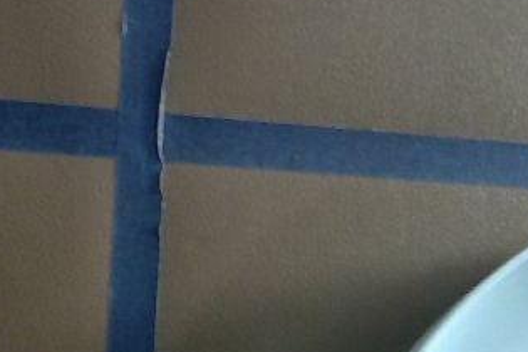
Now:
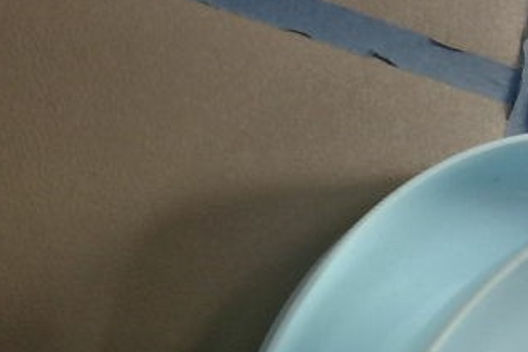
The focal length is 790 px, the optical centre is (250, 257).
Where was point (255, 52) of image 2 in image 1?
out of view
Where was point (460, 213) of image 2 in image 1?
out of view
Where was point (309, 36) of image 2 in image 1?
out of view
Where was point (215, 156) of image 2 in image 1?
out of view
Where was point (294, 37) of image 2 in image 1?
out of view
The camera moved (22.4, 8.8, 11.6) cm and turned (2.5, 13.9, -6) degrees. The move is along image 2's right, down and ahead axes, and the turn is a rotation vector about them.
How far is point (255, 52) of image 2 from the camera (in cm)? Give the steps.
Same point in image 1: out of view, so can't triangulate
Depth: about 17.7 cm
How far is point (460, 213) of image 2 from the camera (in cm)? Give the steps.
Same point in image 1: out of view, so can't triangulate
Depth: about 19.6 cm
